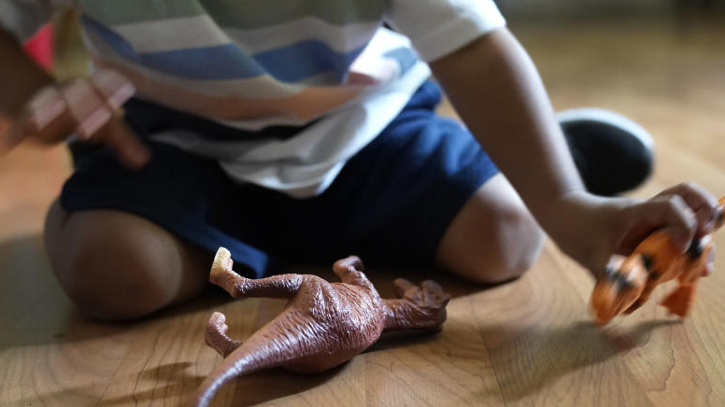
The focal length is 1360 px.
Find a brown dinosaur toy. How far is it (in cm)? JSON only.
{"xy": [309, 325], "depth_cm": 76.2}
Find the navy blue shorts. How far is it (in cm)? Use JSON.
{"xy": [289, 227], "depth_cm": 98.8}
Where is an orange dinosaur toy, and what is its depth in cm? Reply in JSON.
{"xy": [664, 262], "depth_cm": 77.7}
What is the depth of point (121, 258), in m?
0.884
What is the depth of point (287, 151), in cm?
97.7
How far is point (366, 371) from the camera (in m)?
0.788
